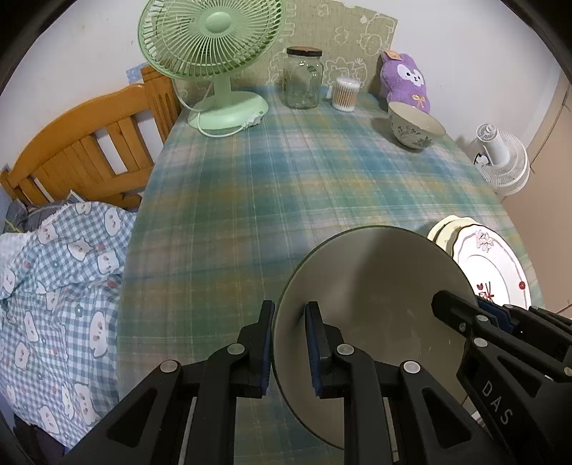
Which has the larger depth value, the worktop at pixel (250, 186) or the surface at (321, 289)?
The worktop at pixel (250, 186).
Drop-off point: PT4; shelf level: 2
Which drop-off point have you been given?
The drop-off point is PT4.
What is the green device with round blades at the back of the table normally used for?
It is normally used to blow air and keep people cool.
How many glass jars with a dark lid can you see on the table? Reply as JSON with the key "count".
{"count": 1}
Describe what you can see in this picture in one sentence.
A black gripper is at a large grey round object on a table with a green striped cover, with a green fan, a glass jar, a small bowl and a purple plush toy at the far end and a wooden bench to the left.
